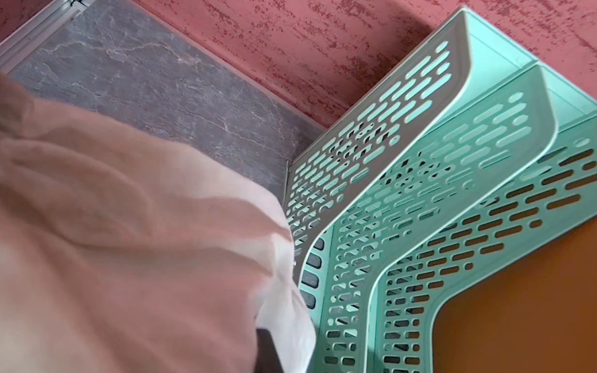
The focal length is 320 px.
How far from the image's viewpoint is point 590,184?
0.306 m

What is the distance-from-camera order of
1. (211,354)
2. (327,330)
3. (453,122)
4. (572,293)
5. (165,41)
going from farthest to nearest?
(165,41), (327,330), (453,122), (572,293), (211,354)

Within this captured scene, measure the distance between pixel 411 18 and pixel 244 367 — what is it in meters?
0.415

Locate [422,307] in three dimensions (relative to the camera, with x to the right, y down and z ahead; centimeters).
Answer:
(13.3, 12.5, 40.1)

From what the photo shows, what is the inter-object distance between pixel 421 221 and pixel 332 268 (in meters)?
0.139

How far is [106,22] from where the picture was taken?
39.8 cm

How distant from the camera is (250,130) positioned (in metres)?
0.462

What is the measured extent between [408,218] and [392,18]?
22.4 centimetres

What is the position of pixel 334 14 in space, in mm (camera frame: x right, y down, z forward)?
(44, -205, 412)

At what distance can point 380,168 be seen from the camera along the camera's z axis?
0.277 m

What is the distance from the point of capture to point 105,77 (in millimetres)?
374

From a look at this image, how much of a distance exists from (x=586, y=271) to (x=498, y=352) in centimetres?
9.3

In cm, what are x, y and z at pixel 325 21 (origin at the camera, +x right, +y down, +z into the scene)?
(3.2, -20.2, 42.2)

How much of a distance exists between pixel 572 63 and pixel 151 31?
0.517 m

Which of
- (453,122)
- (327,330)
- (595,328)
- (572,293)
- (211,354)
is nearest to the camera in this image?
(211,354)

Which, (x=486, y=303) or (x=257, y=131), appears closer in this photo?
(x=486, y=303)

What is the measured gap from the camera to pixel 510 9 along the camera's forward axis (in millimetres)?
369

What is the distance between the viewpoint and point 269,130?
1.573 feet

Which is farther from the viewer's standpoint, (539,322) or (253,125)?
(253,125)

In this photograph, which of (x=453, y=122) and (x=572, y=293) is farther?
(x=453, y=122)

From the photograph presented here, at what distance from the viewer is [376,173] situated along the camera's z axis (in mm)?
279

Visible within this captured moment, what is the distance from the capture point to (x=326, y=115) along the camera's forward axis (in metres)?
0.549

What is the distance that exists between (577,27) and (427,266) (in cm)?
27.8
